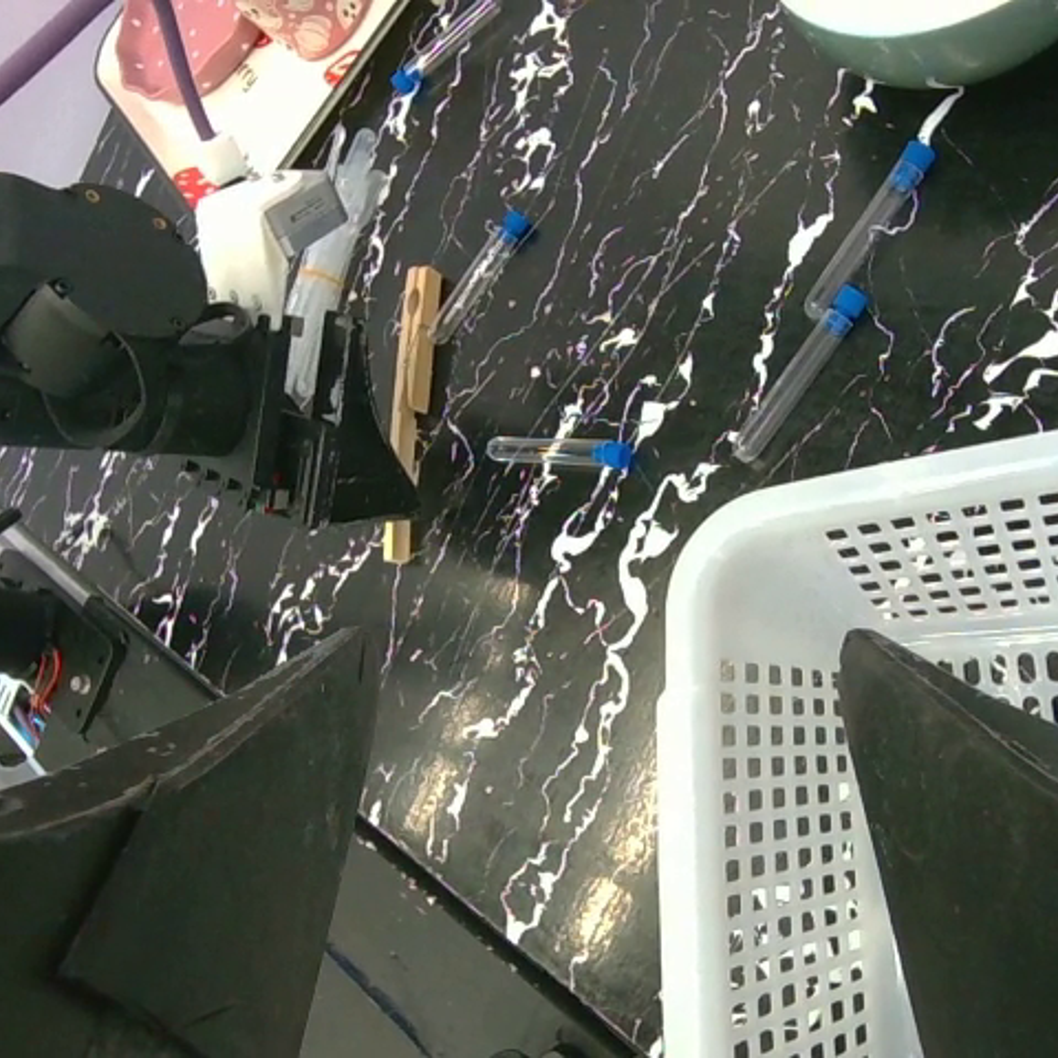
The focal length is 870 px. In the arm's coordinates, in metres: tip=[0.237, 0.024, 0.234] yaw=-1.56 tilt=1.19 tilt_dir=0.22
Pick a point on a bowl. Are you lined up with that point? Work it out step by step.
Bowl: pixel (895, 42)
Spot straight below the gripper: (883, 716)
Gap right in the image ≈ 0.043 m
Gap up in the image ≈ 0.243 m
Image right, in the arm's axes = (cos(yaw), sin(yaw)) = (cos(-1.56), sin(-1.56)) = (0.011, -1.000)
Image up, in the arm's axes = (-sin(yaw), cos(yaw)) = (1.000, 0.011)
Move = gap right × image right + gap up × image up = 0.043 × (0.011, -1.000) + 0.243 × (1.000, 0.011) = (0.243, -0.040) m
Target = tip + move = (0.237, 0.024) + (0.243, -0.040) = (0.480, -0.016) m
Distance to move = √(0.243² + (-0.040)²) = 0.246 m
Lined up (within 0.02 m)? 0.246 ≥ 0.02, so no
